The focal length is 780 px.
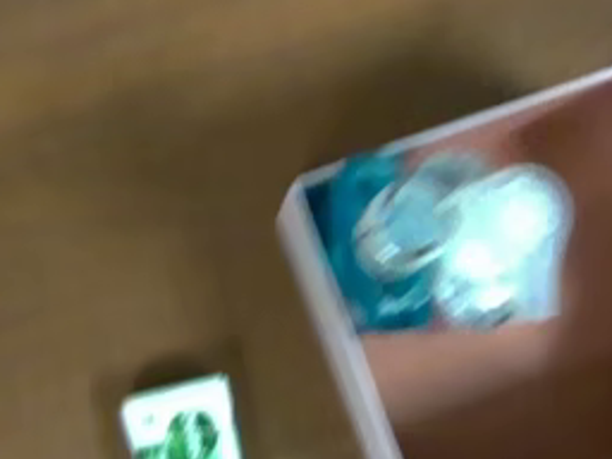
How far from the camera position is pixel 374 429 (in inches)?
15.27

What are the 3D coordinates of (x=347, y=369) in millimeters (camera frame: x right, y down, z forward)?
(23, 79, 442)

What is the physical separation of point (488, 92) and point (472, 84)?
0.036ft

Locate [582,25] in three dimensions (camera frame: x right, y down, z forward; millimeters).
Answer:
(169, -127, 494)

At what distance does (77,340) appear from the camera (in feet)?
1.422

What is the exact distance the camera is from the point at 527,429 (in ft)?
1.477

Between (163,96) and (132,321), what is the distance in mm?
135

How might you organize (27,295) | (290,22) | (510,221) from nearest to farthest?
(510,221), (27,295), (290,22)

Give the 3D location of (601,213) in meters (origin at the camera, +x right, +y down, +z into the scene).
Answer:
(0.174, -0.009, 0.475)

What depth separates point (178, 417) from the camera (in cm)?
40.5

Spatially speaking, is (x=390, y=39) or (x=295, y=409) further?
(x=390, y=39)

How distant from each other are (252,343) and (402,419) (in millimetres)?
96

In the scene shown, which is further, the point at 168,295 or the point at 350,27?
the point at 350,27

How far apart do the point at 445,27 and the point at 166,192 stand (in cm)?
19.9

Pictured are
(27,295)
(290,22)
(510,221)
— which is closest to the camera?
(510,221)

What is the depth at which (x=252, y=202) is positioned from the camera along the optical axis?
0.456 metres

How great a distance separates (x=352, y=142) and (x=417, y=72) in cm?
6.0

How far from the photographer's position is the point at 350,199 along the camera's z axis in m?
0.345

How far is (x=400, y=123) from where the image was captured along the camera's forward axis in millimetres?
472

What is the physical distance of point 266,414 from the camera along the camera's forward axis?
0.437 m

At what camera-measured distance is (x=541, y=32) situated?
1.609ft

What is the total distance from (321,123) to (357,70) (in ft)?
0.132

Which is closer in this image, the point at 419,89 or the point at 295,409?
the point at 295,409
